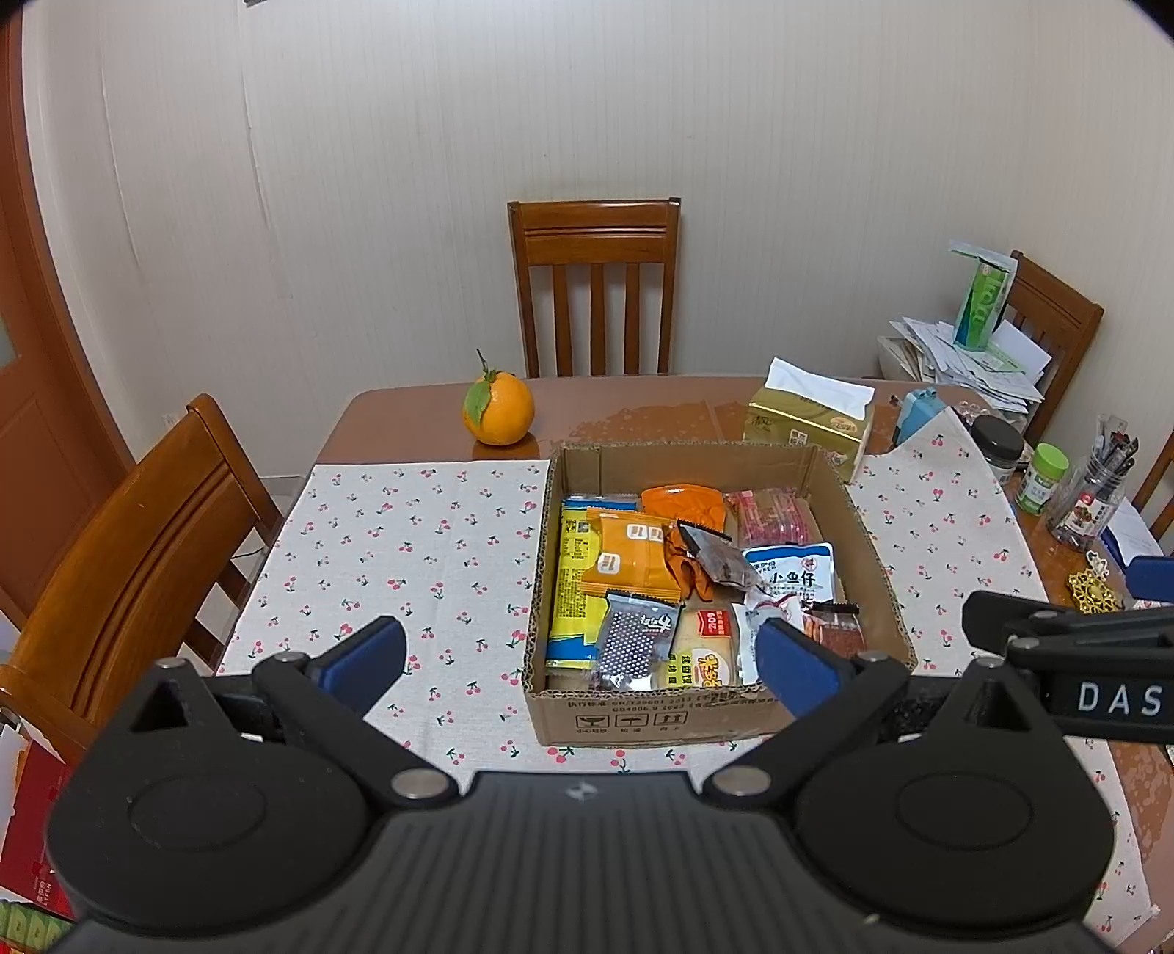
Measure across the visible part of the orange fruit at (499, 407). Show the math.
Physical span ≈ 8.1 cm
Edge pixels: (489, 444), (509, 372)
Apparent span = √((509 − 489)² + (444 − 372)²) = 75 px
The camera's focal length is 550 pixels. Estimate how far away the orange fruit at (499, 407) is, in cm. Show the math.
Distance = focal length × physical span / apparent span = 550 × 8.1 / 75 = 59.4 cm
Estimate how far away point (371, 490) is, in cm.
56.0
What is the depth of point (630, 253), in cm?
115.1
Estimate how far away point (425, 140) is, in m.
1.026
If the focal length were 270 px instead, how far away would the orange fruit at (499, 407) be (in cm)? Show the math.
Distance = focal length × physical span / apparent span = 270 × 8.1 / 75 = 29.2 cm
